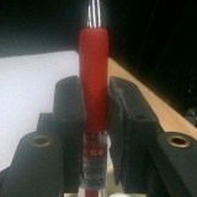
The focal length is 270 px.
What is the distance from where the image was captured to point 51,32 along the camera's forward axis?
1.281 meters

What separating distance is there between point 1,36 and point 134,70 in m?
0.754

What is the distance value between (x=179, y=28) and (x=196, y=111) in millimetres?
717

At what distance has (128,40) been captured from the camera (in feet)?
4.783

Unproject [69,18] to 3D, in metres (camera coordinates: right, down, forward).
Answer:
(-0.146, -0.395, 1.314)

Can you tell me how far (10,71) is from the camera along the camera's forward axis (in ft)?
1.528

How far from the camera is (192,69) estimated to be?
5.228ft

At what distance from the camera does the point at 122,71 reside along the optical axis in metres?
0.608

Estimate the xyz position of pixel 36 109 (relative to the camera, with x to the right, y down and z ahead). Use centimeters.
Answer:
(-9.5, 1.6, 40.0)

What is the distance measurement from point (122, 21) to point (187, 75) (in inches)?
20.09

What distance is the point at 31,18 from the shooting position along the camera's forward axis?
117.0 centimetres

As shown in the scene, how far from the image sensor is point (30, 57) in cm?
52.6

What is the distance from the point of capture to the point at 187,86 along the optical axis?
5.526ft

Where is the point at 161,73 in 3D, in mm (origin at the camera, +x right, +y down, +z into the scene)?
(334, -136, 1468)

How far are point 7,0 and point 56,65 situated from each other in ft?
2.264

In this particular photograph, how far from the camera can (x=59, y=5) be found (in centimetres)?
123.1
